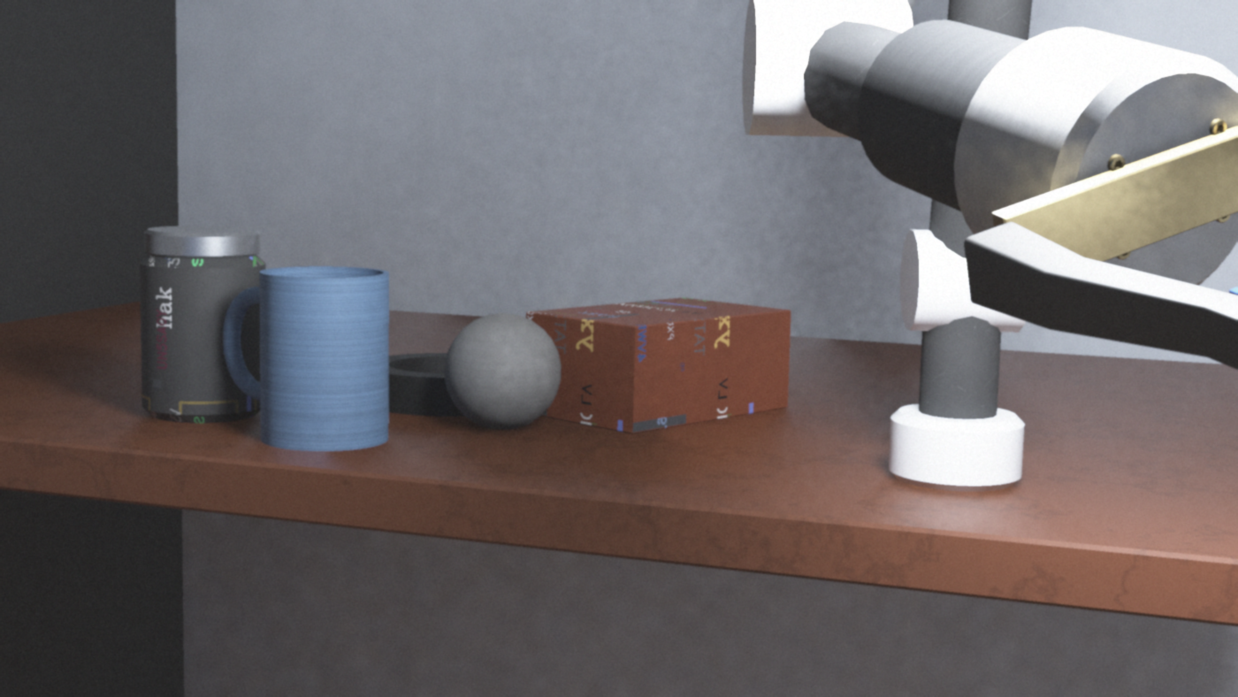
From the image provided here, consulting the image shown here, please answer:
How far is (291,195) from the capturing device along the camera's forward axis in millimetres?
1651

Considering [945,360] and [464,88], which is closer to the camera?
[945,360]

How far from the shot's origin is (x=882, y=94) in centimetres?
55.5

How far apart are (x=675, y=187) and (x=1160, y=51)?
1059mm

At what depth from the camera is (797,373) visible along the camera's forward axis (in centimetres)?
126.4

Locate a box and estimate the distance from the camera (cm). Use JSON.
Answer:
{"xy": [667, 362], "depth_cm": 102.3}

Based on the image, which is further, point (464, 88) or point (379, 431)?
point (464, 88)

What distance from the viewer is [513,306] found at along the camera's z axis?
1588 mm

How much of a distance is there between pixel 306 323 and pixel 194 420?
127mm

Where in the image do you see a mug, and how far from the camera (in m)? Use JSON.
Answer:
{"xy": [317, 356], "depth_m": 0.932}

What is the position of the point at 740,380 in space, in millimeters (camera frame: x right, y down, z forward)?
(76, 20, 1076)

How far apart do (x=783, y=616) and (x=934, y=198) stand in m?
1.023

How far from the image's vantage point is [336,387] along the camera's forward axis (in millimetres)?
936

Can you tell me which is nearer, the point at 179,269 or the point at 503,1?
the point at 179,269

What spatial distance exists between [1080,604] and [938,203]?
21.5 cm

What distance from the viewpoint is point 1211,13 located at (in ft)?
4.459

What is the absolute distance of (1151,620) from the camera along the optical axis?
4.692 feet

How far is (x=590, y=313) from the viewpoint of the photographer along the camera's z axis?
106.0 cm

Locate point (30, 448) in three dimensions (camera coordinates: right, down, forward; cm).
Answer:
(-32.4, 5.5, 95.2)
